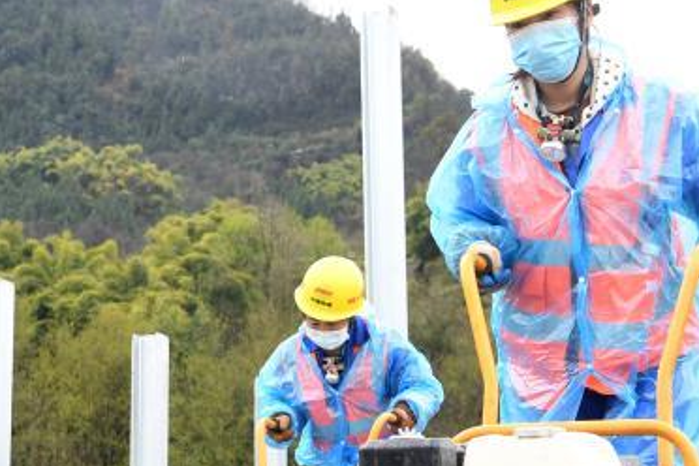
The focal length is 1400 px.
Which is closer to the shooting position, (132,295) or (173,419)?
(173,419)

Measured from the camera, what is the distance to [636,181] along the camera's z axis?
468 centimetres

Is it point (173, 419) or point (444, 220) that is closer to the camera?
point (444, 220)

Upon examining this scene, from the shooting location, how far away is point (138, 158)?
204ft

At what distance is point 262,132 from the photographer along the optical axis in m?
74.5

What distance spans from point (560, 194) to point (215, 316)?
2434 centimetres

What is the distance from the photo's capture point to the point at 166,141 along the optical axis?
2857 inches

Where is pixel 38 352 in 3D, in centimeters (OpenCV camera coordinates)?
(-504, 192, 2241)

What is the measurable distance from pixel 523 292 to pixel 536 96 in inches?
26.2

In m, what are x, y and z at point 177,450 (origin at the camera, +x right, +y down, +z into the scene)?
(-2.54, 3.21, 20.49)

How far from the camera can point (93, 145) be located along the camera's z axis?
70.7 metres

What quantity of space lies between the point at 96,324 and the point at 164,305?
13.8 feet

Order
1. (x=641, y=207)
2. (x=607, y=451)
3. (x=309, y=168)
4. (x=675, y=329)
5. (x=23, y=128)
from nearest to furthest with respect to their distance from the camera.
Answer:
(x=607, y=451) < (x=675, y=329) < (x=641, y=207) < (x=309, y=168) < (x=23, y=128)

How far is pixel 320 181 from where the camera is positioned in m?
51.4

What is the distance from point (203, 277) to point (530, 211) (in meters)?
26.6

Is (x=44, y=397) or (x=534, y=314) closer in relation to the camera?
(x=534, y=314)

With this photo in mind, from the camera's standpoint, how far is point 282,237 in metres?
32.6

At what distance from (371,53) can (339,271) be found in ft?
7.24

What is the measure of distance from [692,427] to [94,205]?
161 ft

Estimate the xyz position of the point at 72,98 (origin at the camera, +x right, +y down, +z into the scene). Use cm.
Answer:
(-1504, -728, 7610)

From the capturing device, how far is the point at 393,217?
884 cm

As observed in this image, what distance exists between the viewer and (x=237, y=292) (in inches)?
1199

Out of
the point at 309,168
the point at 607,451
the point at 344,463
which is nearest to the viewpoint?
the point at 607,451
